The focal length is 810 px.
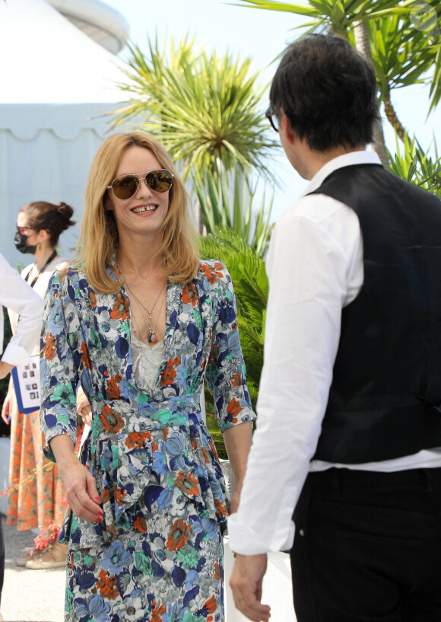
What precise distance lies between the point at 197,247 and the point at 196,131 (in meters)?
9.28

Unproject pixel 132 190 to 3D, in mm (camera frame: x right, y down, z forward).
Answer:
(-235, -322, 2166)

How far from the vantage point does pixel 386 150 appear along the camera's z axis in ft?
14.3

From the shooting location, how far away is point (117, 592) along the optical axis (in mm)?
1976

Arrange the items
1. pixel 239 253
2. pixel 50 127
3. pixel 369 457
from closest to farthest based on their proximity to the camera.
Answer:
pixel 369 457 < pixel 239 253 < pixel 50 127

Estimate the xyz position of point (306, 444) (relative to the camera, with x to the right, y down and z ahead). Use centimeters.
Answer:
(14, 22, 134)

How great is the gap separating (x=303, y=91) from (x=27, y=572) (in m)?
4.01

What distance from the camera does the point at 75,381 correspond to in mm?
2088

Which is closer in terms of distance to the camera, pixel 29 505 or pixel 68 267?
pixel 68 267

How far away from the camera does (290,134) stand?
1.52 meters

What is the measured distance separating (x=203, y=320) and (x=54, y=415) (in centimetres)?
46

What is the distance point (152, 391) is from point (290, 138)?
31.8 inches

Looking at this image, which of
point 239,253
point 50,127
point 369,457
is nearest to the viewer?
point 369,457

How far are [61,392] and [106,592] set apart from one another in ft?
1.64

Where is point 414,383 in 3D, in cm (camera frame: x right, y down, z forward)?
(33, 12, 138)

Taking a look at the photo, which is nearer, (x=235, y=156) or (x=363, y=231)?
(x=363, y=231)

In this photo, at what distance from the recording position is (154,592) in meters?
1.97

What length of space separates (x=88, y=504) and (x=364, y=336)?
85 cm

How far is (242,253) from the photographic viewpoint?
3.85 meters

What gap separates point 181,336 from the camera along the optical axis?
6.89 feet

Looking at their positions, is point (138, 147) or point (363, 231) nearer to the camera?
point (363, 231)

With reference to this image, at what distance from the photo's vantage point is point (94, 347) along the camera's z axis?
207 centimetres

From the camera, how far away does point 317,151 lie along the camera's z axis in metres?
1.50
